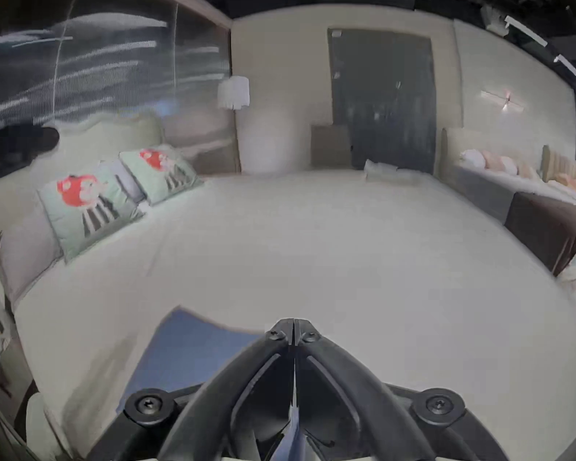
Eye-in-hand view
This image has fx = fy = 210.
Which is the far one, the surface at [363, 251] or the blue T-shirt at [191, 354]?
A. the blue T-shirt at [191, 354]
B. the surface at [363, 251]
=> B
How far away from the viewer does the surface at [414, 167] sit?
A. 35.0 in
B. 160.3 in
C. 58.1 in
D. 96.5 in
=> D
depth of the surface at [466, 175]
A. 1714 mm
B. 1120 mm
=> A
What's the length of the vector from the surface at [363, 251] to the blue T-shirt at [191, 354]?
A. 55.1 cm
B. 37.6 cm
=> B
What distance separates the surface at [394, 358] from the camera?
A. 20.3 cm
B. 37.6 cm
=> A
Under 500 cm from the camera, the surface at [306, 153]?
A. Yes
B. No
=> A
